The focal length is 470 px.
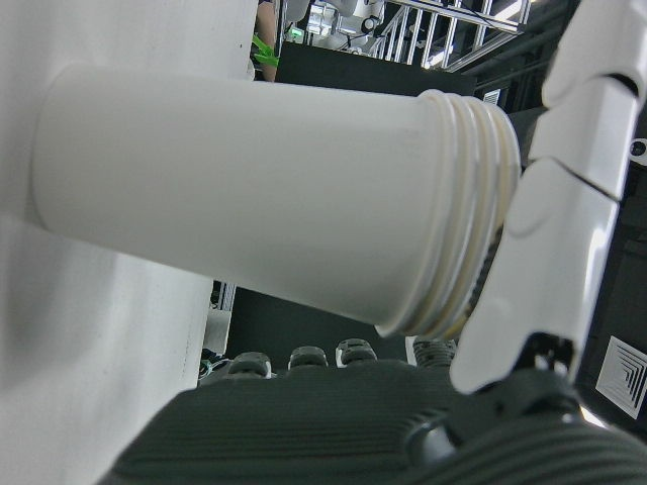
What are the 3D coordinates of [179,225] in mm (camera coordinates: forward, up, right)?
(127, 5, -39)

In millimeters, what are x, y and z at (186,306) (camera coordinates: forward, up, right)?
(419, -54, -123)

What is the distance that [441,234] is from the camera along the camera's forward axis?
120 mm

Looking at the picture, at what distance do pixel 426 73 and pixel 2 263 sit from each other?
71.9 centimetres

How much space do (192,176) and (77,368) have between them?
112mm

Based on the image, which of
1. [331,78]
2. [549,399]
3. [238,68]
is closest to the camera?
[549,399]

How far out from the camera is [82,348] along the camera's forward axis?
0.187 m

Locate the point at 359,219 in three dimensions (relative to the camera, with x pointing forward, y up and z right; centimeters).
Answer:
(12.0, 0.7, 0.9)

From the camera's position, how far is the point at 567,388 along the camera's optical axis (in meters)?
0.071

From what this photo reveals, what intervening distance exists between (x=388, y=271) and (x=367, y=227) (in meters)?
0.014

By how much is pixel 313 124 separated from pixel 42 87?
0.073m

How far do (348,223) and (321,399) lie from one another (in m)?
0.047

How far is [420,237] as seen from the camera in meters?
0.120

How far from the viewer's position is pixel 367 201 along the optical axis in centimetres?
11.9

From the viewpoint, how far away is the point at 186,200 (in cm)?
12.3

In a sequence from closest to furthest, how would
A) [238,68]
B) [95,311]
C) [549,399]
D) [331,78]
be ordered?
[549,399] < [95,311] < [238,68] < [331,78]

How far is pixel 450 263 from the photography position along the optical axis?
0.403 ft

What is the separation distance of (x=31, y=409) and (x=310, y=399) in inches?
4.52

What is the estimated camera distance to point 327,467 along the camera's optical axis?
7.3cm

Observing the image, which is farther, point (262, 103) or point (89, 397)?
point (89, 397)

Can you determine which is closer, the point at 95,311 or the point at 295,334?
the point at 95,311

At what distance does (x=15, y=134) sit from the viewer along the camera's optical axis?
0.116m
